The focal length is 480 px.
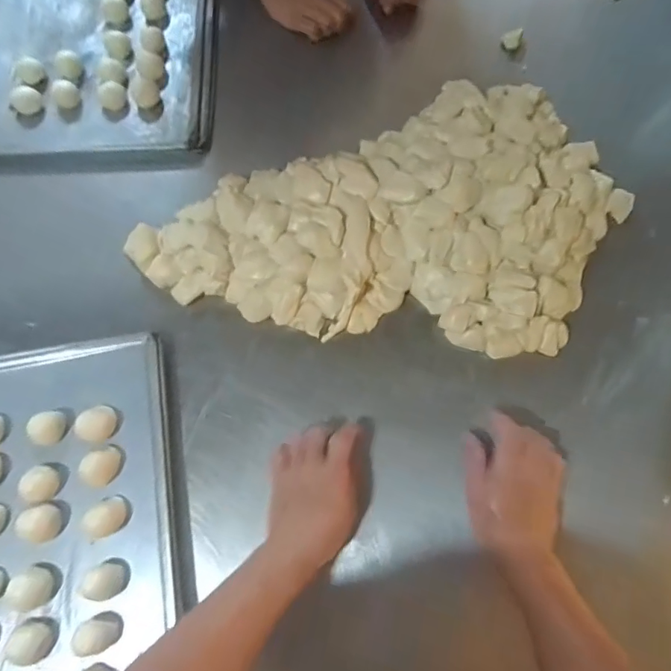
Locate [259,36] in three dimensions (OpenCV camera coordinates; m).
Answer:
(-0.116, -0.452, 0.726)

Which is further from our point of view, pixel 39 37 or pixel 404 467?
pixel 39 37

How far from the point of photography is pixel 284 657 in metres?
0.48

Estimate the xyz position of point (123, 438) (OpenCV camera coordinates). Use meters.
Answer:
(-0.235, 0.114, 0.532)

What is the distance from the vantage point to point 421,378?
1.922ft

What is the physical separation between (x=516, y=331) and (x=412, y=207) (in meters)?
0.19

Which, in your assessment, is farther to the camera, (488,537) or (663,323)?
(663,323)

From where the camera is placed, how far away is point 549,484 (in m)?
0.51

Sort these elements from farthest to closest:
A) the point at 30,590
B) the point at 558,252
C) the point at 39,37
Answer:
the point at 39,37 → the point at 558,252 → the point at 30,590

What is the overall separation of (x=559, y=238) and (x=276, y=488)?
43.8 centimetres

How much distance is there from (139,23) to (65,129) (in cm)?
20.6

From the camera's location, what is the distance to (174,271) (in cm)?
60.8

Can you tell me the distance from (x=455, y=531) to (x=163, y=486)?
0.33m

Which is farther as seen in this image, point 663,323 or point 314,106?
point 314,106

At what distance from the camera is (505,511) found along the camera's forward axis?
48.7 cm

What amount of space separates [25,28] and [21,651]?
0.82 meters

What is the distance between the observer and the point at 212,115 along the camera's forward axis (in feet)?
2.23

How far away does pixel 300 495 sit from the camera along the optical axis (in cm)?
47.7

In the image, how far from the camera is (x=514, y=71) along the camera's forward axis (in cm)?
74.3

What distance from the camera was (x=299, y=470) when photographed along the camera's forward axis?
0.50 m

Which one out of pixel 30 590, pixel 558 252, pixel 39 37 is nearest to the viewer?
pixel 30 590

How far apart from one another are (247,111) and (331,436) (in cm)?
48.5

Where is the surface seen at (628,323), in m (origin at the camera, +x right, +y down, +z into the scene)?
(0.370, -0.015, 0.607)
